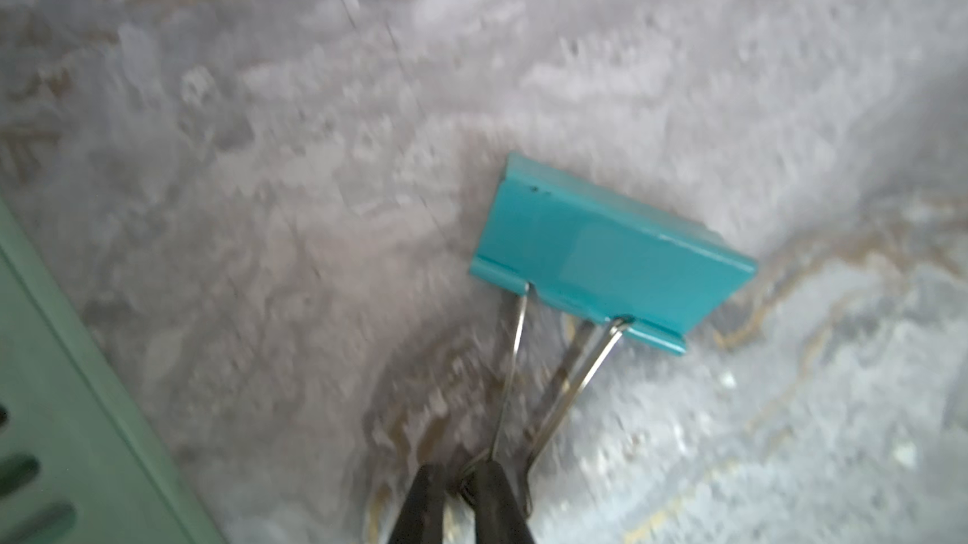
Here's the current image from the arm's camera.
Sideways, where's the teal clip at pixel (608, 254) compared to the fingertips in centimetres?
right by 3.1
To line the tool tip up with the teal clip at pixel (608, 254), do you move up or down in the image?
up
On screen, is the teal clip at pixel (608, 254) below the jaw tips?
no
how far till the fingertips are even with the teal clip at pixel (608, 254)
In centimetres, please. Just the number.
0.9
